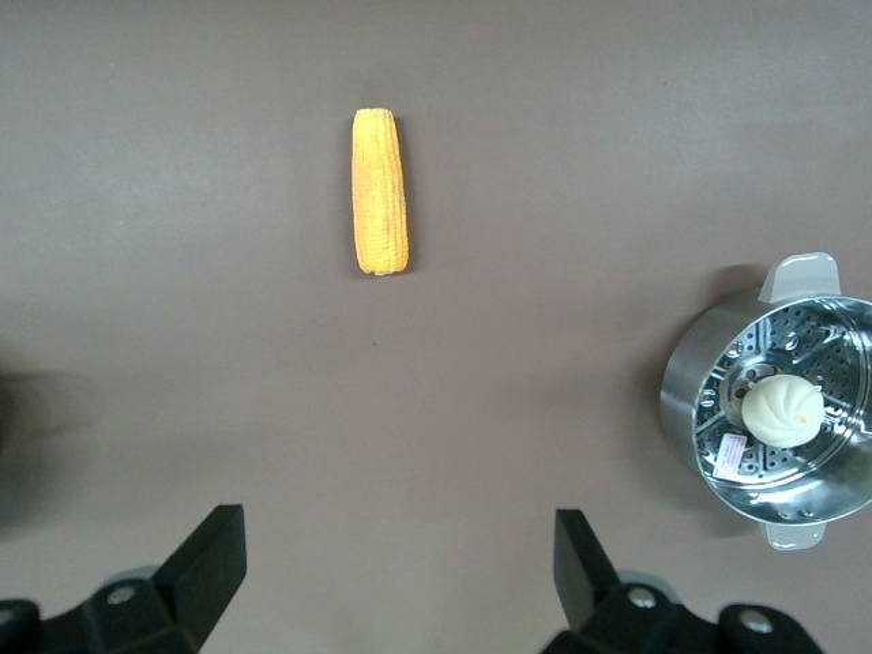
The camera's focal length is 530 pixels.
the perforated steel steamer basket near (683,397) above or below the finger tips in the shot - above
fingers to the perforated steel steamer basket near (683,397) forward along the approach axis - 36.1 cm
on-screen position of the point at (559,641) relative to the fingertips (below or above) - below
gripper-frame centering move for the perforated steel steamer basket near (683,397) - right 26.1 cm and down 5.2 cm
